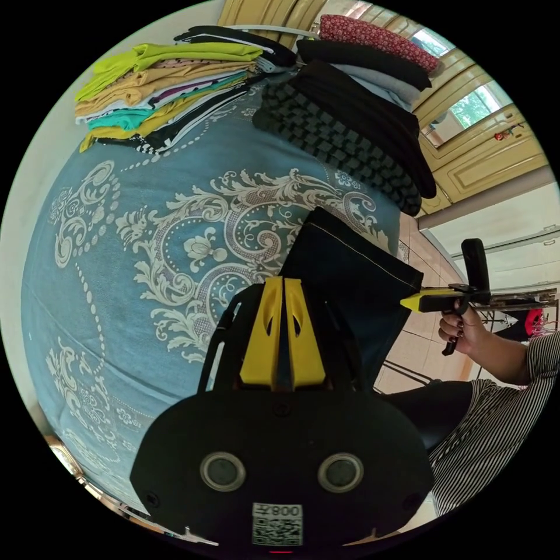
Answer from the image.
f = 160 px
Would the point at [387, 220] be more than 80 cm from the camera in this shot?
No
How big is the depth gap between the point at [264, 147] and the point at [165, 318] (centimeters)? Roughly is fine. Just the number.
6
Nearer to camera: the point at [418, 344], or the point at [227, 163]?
point at [227, 163]
